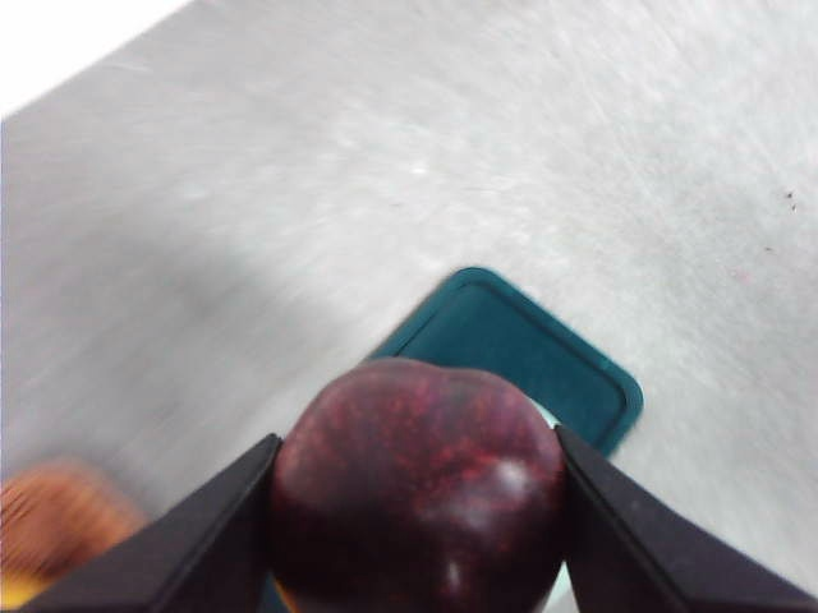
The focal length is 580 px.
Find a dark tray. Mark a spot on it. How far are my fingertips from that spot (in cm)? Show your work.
Where the fingertips would meet: at (423, 446), depth: about 12.3 cm
Dark tray: at (511, 337), depth: about 41.1 cm
Forward = object depth - fingertip depth = 41.1 - 12.3 = 28.8 cm
Right of the fingertips: about 6.5 cm
Down from the fingertips: about -0.8 cm
Total distance = sqrt(forward^2 + right^2 + down^2) = sqrt(28.8^2 + 6.5^2 + (-0.8)^2) = 29.5 cm
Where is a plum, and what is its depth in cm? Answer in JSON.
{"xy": [421, 491], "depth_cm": 8.8}
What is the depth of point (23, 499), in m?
0.298
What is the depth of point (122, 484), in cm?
35.6
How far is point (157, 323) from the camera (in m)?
0.401
